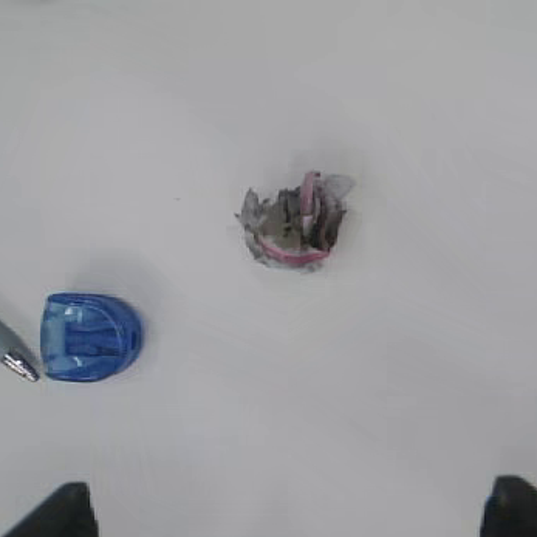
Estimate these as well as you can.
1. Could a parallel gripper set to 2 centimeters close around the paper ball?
No.
